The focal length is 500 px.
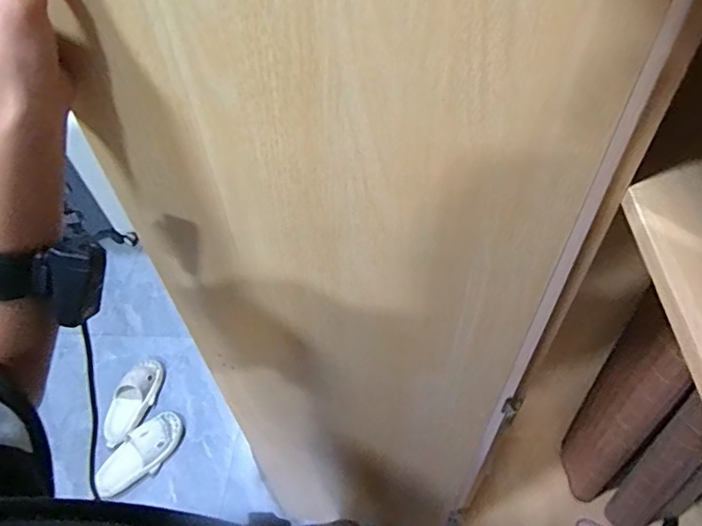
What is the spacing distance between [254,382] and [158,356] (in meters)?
1.131

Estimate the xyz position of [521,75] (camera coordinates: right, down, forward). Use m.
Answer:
(0.108, -0.119, 0.314)

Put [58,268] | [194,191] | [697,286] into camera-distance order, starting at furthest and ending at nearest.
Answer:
1. [194,191]
2. [58,268]
3. [697,286]

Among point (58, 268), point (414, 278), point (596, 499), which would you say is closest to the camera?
point (58, 268)

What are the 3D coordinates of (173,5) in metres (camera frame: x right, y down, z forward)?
(-0.111, -0.161, 0.310)

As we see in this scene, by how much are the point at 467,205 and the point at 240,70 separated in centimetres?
20.0

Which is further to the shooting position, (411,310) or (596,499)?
(596,499)

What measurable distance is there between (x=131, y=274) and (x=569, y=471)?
158.9 cm

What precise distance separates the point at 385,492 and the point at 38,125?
0.997 metres

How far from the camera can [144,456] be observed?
1454mm

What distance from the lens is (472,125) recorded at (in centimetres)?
34.6

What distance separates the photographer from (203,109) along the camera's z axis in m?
0.365

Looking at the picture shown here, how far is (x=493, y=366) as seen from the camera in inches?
23.28

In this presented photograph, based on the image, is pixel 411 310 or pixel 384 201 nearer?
pixel 384 201

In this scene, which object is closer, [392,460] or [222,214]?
[222,214]

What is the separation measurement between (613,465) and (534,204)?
897mm

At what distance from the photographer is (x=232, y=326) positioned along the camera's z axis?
61.5 centimetres

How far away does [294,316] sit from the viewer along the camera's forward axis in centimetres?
57.1

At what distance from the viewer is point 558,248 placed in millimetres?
425

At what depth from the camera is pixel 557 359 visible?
1.044 meters

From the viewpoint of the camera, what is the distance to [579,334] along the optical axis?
3.186 ft

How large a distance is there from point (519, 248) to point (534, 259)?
0.068 ft

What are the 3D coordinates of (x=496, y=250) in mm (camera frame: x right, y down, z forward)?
(128, -11, 434)
